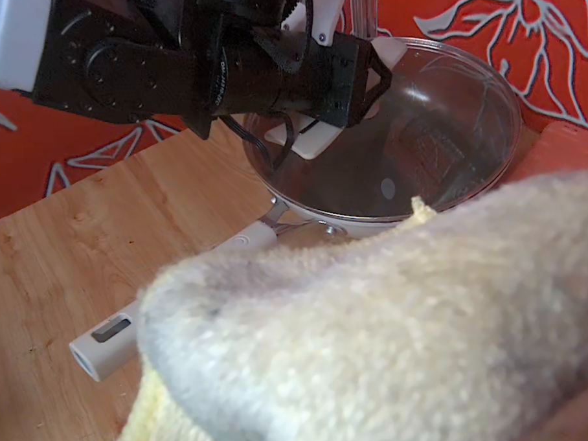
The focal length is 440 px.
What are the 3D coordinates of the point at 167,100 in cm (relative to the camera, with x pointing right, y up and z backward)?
(-7.2, 6.6, -28.5)

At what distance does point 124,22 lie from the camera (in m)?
0.257

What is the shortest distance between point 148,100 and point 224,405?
0.760ft

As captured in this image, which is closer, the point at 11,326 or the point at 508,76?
the point at 11,326

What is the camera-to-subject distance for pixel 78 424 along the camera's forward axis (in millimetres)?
419

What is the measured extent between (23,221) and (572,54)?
719 mm

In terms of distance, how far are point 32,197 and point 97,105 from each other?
49.1 centimetres

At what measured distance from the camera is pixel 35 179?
2.225 ft

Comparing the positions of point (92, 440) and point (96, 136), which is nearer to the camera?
point (92, 440)

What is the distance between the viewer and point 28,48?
0.234 m

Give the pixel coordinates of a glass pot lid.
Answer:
(443, 142)

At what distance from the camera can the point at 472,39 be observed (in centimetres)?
63.7

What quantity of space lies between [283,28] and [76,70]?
0.143m

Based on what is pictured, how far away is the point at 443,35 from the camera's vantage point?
2.230 feet

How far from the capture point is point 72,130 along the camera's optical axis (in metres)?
0.671

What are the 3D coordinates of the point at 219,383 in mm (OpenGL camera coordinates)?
(-12, -27, -79)

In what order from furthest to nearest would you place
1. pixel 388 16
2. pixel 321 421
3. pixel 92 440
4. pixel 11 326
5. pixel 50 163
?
pixel 388 16, pixel 50 163, pixel 11 326, pixel 92 440, pixel 321 421

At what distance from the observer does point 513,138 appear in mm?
438

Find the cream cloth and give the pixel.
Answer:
(402,359)
